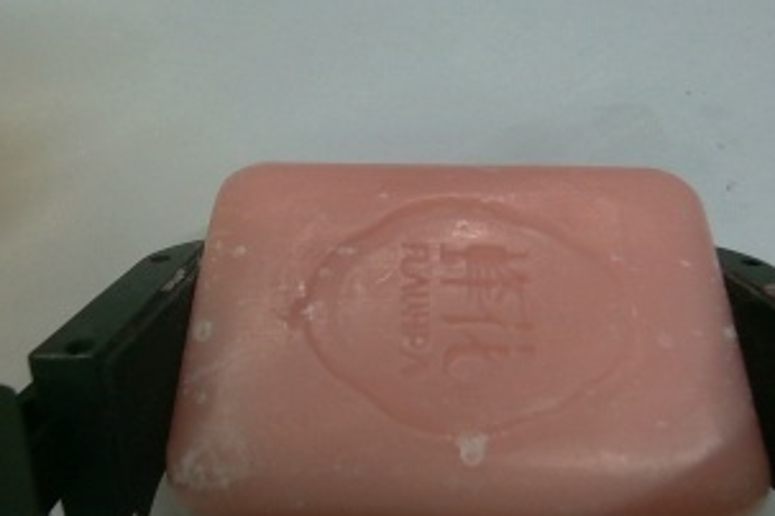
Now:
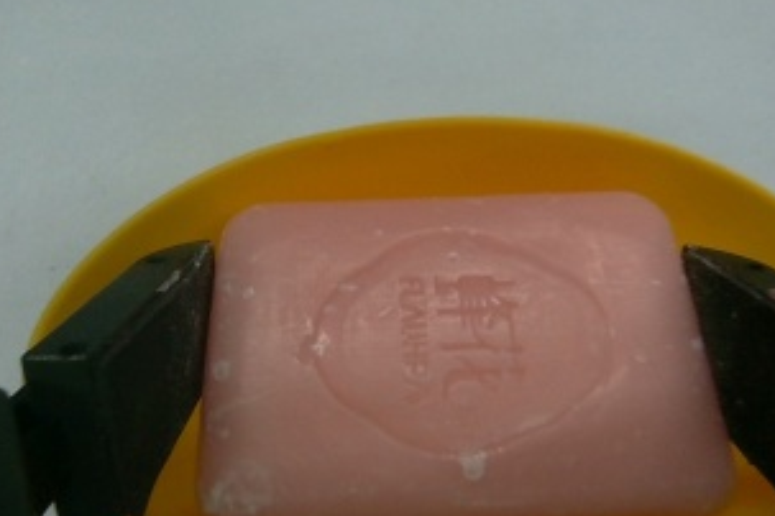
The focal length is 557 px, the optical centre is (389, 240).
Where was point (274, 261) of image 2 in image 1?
moved
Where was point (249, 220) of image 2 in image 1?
moved
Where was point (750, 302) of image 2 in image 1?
on the gripper
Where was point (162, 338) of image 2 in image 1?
on the gripper
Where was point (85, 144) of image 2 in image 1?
out of view
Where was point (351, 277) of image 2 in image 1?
moved
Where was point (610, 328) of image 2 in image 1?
moved
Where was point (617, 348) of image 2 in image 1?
moved
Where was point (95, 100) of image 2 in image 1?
out of view
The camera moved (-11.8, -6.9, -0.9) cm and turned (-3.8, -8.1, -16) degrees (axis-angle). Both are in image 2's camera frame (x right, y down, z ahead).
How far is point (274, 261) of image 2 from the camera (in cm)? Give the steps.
Same point in image 1: it moved, so can't triangulate
Depth: about 7.8 cm
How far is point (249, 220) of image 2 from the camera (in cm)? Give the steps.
Same point in image 1: it moved, so can't triangulate
Depth: about 8.1 cm
